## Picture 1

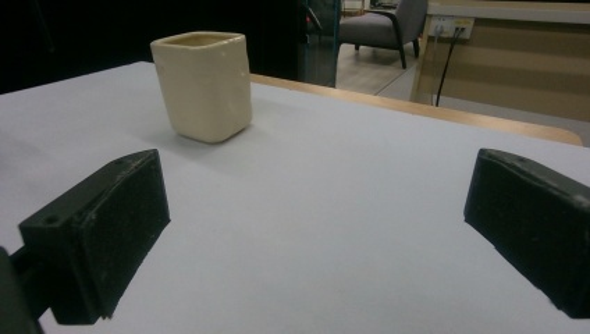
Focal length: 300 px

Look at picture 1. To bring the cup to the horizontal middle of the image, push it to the right.
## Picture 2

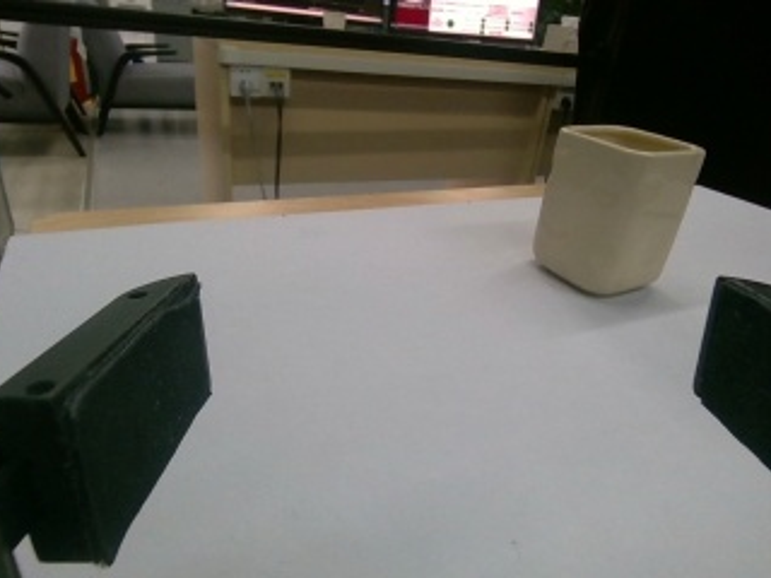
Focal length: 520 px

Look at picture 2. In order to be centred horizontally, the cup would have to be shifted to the left.
